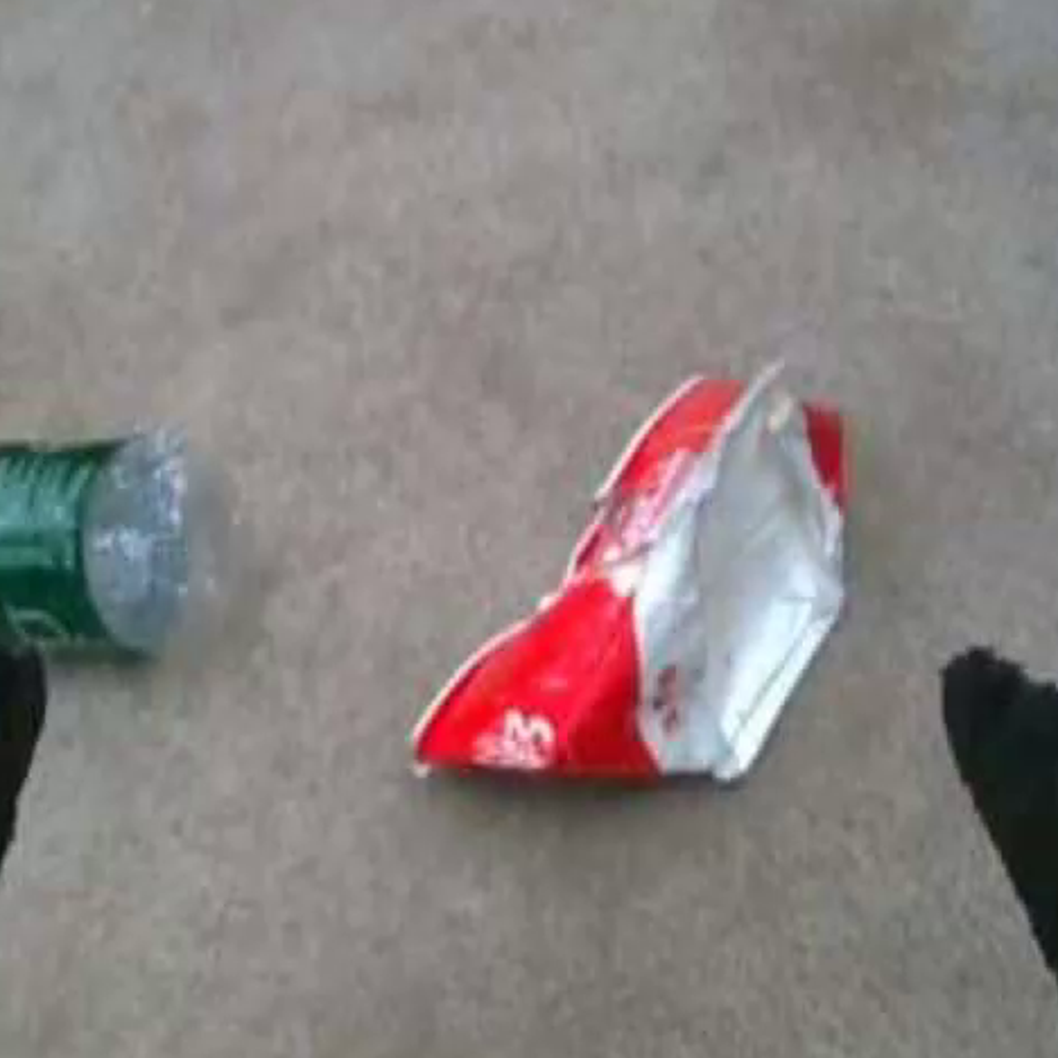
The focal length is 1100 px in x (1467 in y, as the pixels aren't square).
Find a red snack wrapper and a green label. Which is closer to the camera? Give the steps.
Red snack wrapper: at (695, 604), depth ≈ 30.7 cm
Green label: at (23, 566), depth ≈ 38.1 cm
Comparison: 30.7 < 38.1
Closer: red snack wrapper
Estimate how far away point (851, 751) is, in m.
0.343
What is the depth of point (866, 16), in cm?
54.5
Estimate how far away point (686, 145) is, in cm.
51.9
